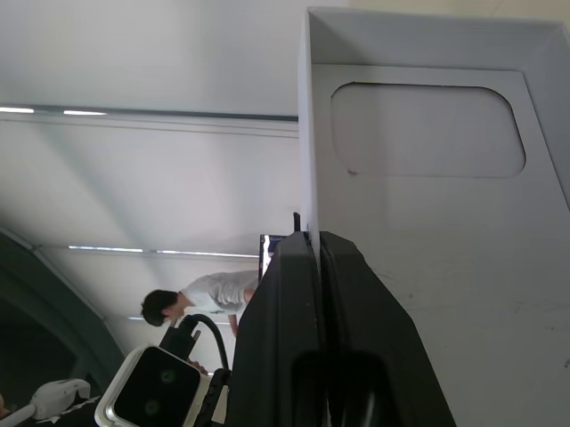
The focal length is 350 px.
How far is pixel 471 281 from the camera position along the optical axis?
114 millimetres

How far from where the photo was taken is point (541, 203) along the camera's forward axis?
12.9 centimetres

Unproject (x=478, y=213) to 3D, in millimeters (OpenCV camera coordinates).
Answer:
(71, 0, 125)

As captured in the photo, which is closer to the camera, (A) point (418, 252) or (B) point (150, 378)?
(A) point (418, 252)

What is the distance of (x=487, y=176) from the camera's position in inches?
5.22

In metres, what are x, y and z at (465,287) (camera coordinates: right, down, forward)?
(0.060, 0.024, 0.113)

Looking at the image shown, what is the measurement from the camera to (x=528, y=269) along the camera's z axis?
117 mm

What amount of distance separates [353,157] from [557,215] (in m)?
0.077

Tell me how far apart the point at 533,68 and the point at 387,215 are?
0.093 meters

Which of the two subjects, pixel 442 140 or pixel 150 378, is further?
pixel 150 378

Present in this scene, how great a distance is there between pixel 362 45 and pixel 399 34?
1.4 centimetres

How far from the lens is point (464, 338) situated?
10.6 centimetres

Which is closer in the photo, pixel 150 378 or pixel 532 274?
pixel 532 274

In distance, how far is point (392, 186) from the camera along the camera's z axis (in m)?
0.129

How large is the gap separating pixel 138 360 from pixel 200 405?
0.148 ft

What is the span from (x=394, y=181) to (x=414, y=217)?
0.050 feet

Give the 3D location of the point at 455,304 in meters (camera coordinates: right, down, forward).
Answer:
(0.056, 0.029, 0.110)

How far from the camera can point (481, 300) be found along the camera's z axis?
112mm

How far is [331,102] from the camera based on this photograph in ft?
0.454

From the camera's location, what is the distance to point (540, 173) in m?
0.134

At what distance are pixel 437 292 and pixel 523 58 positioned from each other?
0.353ft
